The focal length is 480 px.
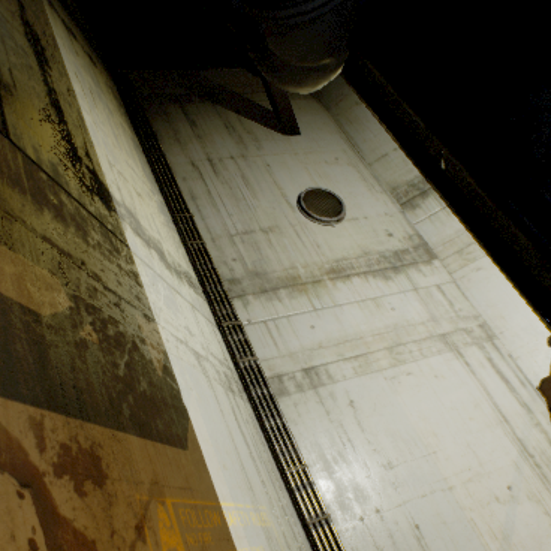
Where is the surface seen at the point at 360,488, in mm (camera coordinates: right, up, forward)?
(944, -2401, 5244)

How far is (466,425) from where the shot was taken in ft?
20.4

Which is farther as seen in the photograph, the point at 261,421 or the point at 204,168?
the point at 204,168

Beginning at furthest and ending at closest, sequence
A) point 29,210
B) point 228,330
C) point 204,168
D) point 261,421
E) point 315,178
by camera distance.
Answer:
1. point 315,178
2. point 204,168
3. point 228,330
4. point 261,421
5. point 29,210

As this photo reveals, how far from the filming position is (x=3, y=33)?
4.26m

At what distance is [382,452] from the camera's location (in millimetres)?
5618

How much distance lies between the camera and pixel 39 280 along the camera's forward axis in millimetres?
2449

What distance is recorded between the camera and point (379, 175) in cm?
928

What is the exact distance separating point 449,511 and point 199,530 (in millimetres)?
3867

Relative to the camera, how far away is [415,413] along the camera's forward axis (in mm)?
6114

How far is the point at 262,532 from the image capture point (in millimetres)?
3561

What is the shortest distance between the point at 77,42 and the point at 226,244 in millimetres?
3915

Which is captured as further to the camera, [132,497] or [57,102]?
[57,102]

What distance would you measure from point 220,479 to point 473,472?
3802mm

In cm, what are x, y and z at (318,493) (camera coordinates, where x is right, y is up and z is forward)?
(46, -236, 500)

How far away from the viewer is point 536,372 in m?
7.06

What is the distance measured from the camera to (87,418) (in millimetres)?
2145

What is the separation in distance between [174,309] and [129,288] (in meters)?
0.95

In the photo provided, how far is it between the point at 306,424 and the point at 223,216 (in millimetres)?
3505

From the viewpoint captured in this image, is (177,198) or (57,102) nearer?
(57,102)

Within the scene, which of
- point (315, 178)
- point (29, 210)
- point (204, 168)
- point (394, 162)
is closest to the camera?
point (29, 210)

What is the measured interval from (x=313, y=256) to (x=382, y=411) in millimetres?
2571

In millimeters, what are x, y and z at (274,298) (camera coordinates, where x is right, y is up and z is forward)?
(-30, -348, 6727)
